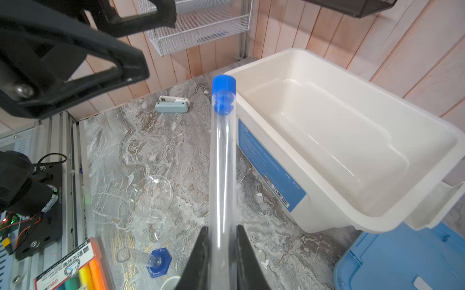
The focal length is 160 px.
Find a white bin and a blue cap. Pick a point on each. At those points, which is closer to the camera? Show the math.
White bin: at (351, 154), depth ~ 36.4 cm
Blue cap: at (223, 83), depth ~ 9.5 cm
Comparison: 9.5 < 36.4
Closer to the camera: blue cap
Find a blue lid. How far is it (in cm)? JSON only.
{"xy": [402, 257], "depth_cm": 28.3}
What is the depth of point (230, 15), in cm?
61.0
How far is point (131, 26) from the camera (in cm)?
13.8
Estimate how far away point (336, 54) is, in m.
0.457
